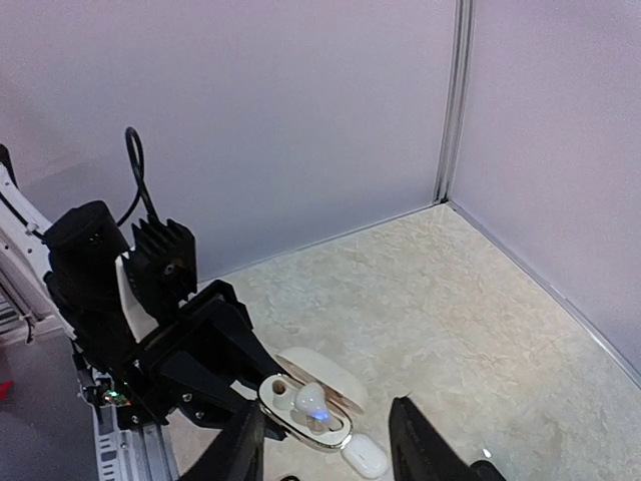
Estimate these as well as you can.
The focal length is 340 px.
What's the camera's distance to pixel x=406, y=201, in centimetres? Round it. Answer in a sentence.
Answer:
In this image, the depth of pixel x=406, y=201 is roughly 82 centimetres.
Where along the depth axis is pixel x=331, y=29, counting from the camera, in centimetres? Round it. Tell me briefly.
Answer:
The camera sees pixel x=331, y=29 at a depth of 50 centimetres.
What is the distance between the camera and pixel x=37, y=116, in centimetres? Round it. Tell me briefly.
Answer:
Looking through the camera, pixel x=37, y=116 is about 37 centimetres away.
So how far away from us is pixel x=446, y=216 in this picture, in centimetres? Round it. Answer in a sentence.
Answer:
The estimated depth of pixel x=446, y=216 from the camera is 76 centimetres.
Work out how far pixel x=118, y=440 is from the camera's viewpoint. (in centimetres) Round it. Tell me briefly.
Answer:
The photo places pixel x=118, y=440 at a depth of 38 centimetres.
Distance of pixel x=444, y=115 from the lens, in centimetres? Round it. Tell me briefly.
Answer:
Pixel x=444, y=115 has a depth from the camera of 72 centimetres.
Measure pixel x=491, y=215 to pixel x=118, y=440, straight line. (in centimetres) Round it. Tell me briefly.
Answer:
The distance separating pixel x=491, y=215 and pixel x=118, y=440 is roughly 84 centimetres.
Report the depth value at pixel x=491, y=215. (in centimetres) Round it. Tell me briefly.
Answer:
Along the camera's viewing axis, pixel x=491, y=215 is 72 centimetres out.
